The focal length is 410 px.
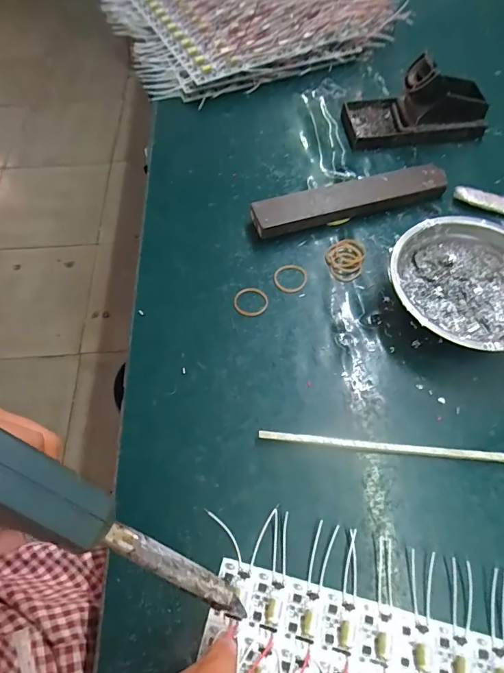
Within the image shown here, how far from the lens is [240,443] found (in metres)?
0.303

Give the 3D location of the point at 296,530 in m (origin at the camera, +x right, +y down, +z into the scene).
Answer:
(0.030, 0.130, 0.272)

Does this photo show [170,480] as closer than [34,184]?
Yes

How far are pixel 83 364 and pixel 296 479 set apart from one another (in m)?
1.013

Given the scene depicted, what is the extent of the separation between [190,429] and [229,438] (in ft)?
0.100

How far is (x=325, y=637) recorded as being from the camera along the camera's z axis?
24.6cm

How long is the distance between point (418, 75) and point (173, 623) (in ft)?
1.727

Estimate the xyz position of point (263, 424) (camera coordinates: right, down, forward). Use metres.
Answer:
(0.009, 0.067, 0.309)

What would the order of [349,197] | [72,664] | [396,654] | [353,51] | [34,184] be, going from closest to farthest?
[396,654], [72,664], [349,197], [353,51], [34,184]

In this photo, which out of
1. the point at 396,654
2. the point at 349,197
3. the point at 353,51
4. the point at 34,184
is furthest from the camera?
the point at 34,184

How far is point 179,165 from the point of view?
0.440m

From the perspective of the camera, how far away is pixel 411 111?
1.440 feet

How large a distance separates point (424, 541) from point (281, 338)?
17.7cm

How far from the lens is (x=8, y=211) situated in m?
1.442

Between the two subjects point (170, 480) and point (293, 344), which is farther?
point (293, 344)

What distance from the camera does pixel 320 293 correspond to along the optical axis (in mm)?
364

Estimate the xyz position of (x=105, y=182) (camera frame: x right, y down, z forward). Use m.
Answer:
(-0.517, -0.543, 1.438)

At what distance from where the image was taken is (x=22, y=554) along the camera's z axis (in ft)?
1.251

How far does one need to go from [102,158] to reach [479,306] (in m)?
1.411

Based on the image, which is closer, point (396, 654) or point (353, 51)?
point (396, 654)

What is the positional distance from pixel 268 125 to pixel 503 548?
457 mm

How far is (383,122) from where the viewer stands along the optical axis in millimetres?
465

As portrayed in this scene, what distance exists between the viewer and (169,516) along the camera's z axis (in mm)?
278
